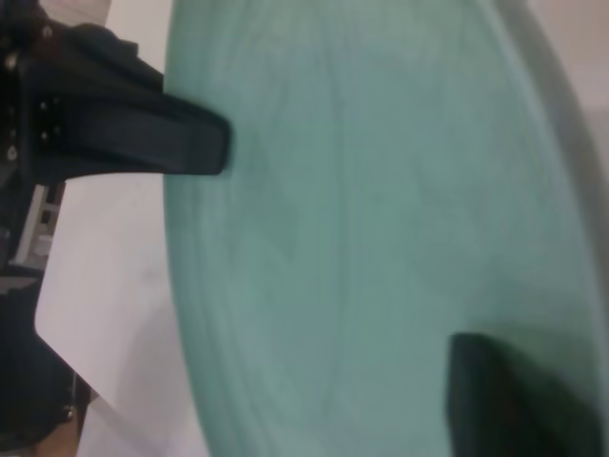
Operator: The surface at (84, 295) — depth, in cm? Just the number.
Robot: 66.8
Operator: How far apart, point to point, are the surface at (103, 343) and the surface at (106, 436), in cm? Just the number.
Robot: 9.4
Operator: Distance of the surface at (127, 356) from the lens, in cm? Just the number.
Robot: 56.7
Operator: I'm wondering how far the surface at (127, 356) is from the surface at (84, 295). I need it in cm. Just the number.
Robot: 13.8
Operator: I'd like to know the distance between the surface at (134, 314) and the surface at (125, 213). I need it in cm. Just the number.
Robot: 11.8
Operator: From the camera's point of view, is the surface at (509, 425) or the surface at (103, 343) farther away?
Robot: surface at (103, 343)
